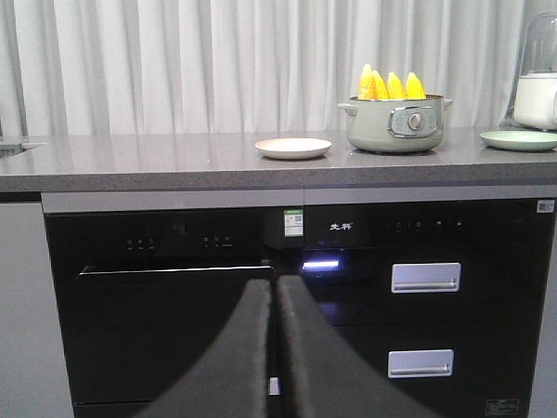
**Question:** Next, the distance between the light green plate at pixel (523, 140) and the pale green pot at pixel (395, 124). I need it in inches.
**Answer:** About 12.5 in.

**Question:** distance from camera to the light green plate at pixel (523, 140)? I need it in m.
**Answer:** About 1.133 m.

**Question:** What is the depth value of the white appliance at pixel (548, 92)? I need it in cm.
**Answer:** About 143.6 cm.

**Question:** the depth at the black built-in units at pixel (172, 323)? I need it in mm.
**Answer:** About 1123 mm.

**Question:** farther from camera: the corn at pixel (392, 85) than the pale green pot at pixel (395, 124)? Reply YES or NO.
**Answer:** YES.

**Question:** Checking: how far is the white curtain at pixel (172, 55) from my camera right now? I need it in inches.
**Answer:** About 61.5 in.

